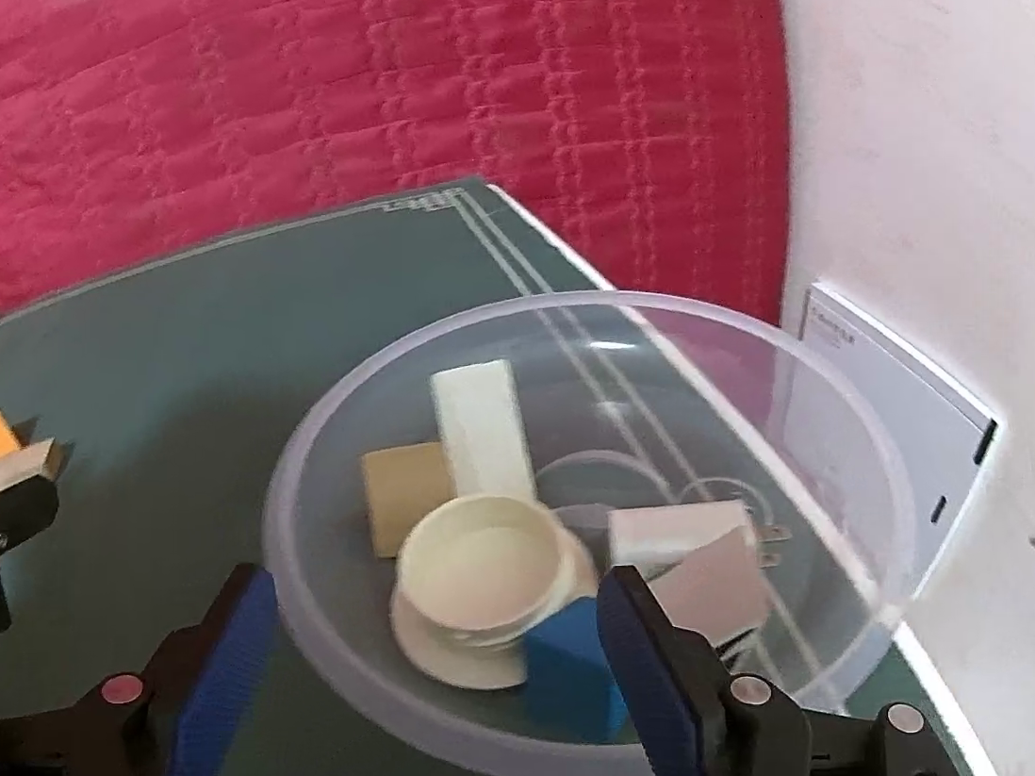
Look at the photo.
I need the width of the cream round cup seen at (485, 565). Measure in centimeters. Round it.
roughly 5 centimeters
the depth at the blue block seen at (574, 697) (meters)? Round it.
roughly 0.14 meters
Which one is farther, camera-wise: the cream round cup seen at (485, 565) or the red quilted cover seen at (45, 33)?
the red quilted cover
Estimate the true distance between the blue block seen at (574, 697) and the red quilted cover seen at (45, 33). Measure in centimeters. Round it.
roughly 81 centimeters
